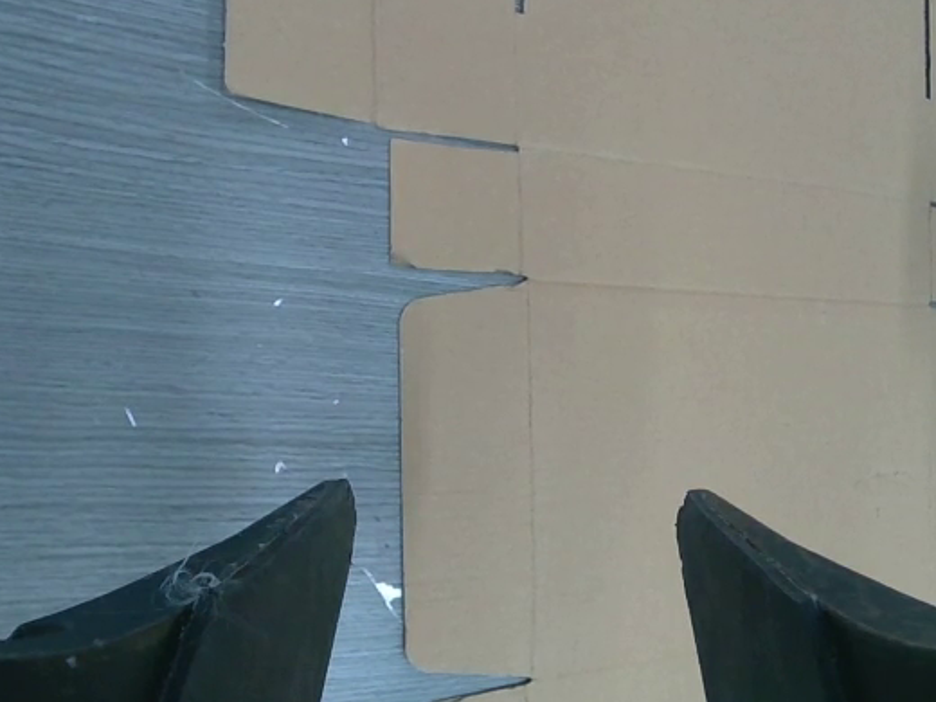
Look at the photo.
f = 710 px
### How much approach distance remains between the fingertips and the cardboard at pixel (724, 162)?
9.5 in.

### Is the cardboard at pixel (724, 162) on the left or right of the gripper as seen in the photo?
Right.

